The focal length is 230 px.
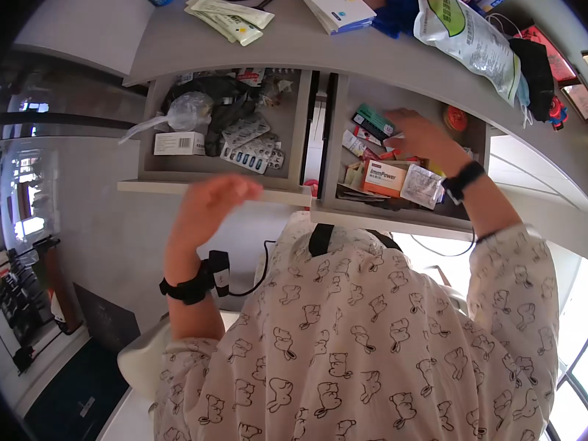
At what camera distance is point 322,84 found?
1.414 feet

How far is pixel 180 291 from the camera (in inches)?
10.52

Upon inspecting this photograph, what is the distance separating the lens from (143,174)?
0.371 m

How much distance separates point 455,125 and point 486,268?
33.4cm

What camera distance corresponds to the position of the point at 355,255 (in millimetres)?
276

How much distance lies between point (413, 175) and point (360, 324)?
0.306 metres

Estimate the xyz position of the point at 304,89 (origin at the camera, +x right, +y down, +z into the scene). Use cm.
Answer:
(1.5, -21.8, 33.1)

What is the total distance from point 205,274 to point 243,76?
1.245 ft

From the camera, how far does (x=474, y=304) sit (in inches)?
8.41

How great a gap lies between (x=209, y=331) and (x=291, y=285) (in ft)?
0.494

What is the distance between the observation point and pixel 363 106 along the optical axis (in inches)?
15.89

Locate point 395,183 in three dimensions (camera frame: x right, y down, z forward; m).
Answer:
(0.191, -0.072, 0.394)

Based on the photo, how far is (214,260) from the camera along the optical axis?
11.80 inches

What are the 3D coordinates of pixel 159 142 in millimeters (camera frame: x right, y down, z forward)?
(-276, -161, 383)

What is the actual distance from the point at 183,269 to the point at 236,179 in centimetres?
13.1

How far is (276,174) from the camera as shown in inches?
17.42

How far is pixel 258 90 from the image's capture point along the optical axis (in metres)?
0.395
